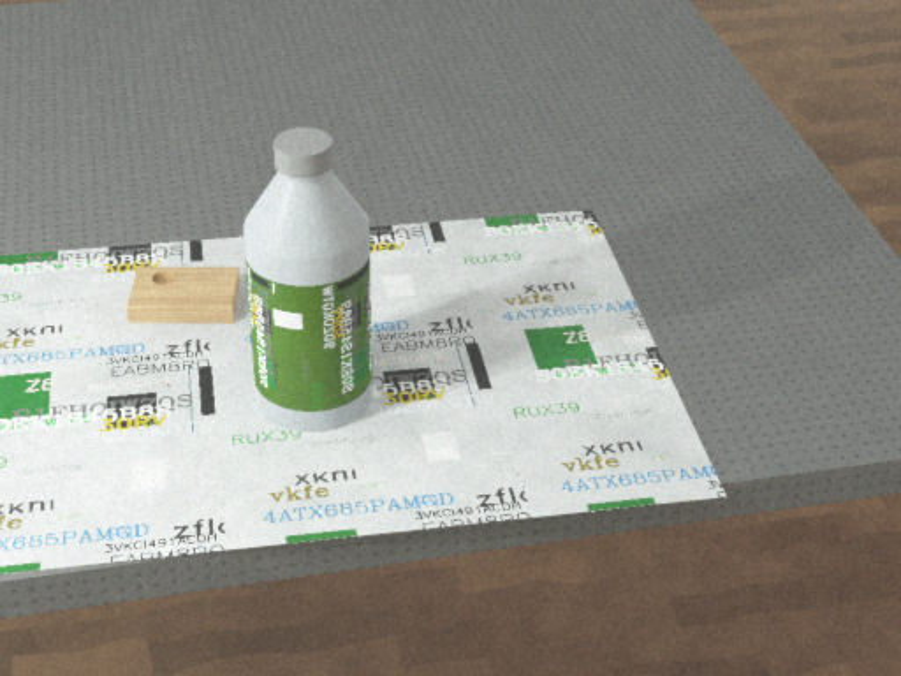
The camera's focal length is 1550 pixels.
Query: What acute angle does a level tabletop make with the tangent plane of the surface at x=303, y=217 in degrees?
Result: 58 deg.
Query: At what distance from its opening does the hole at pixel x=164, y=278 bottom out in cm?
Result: 0.5 cm.
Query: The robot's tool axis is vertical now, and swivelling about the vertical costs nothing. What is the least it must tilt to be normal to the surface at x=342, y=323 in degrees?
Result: 90 deg.
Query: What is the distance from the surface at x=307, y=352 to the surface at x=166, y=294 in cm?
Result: 15.7 cm.
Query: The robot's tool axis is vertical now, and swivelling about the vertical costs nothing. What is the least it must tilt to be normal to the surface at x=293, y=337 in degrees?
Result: 90 deg.
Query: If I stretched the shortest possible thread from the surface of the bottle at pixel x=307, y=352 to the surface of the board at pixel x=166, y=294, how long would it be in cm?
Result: 5.5 cm.
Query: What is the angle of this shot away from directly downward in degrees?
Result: 54 deg.
